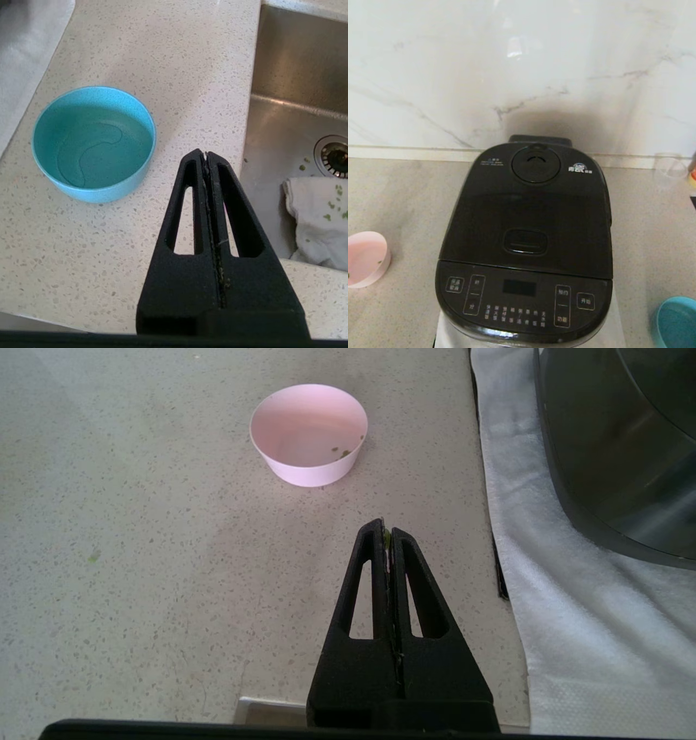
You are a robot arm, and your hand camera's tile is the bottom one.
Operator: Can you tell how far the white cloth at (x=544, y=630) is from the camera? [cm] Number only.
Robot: 29.5
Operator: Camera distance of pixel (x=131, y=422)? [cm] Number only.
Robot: 41.6
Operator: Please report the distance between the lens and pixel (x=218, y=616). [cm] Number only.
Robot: 30.5
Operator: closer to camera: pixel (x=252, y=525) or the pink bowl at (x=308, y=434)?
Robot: pixel (x=252, y=525)
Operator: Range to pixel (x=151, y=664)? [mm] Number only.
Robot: 286
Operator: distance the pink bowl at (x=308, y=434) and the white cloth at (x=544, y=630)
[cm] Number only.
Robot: 31.4
